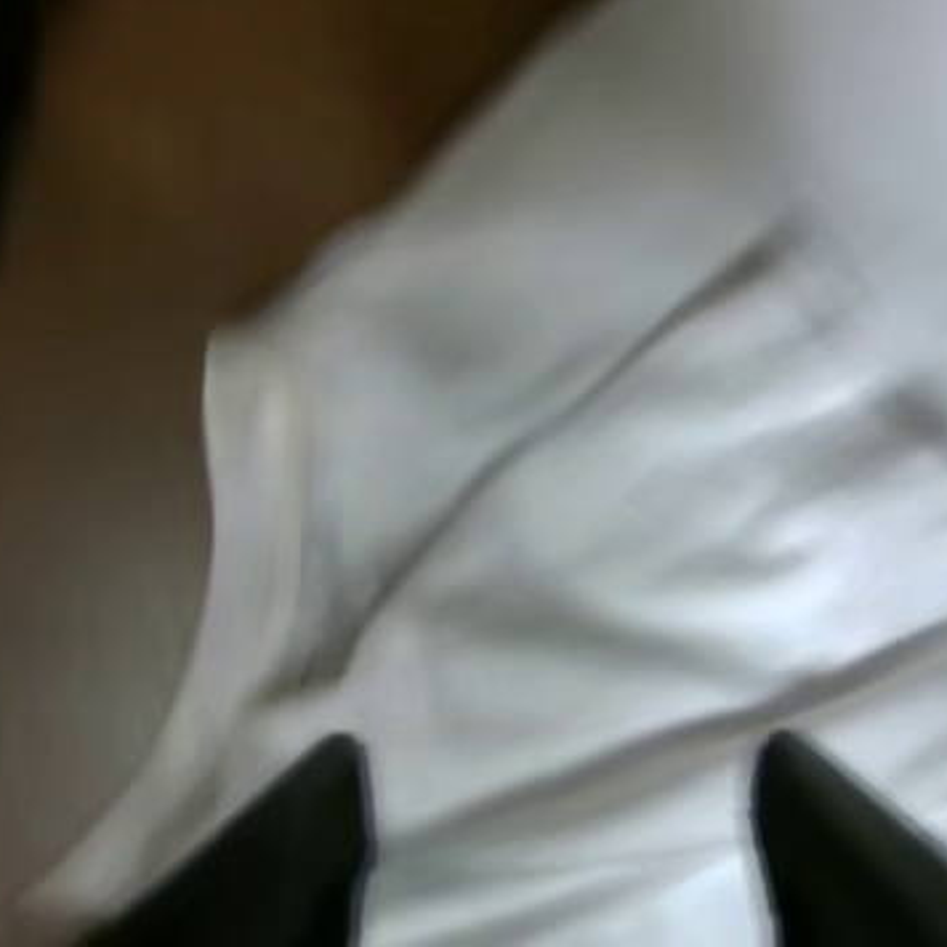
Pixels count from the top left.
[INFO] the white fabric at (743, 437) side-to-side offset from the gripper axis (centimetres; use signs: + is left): -5
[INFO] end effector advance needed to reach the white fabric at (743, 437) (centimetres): 14
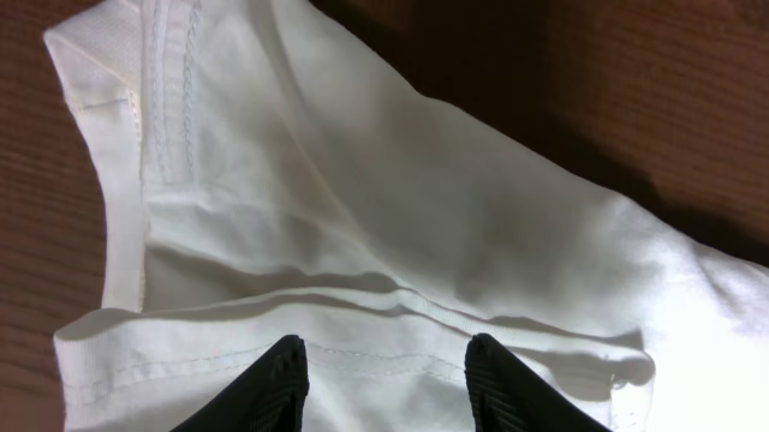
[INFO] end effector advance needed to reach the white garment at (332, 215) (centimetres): 4
